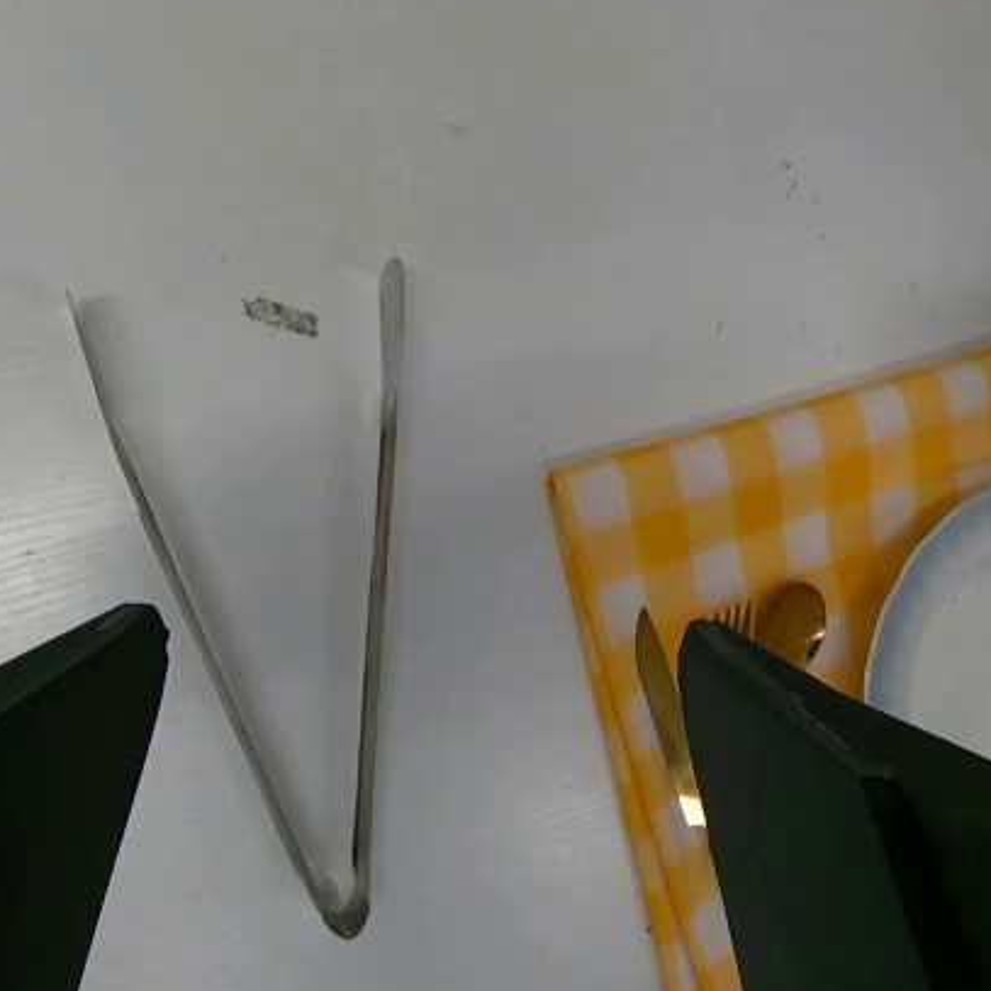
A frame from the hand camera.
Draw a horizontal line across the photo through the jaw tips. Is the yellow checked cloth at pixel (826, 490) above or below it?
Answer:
Above.
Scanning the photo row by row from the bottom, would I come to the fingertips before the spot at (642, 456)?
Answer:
Yes.
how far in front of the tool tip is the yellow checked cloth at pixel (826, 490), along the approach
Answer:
About 8.7in.
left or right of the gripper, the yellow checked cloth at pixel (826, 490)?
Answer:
Right.
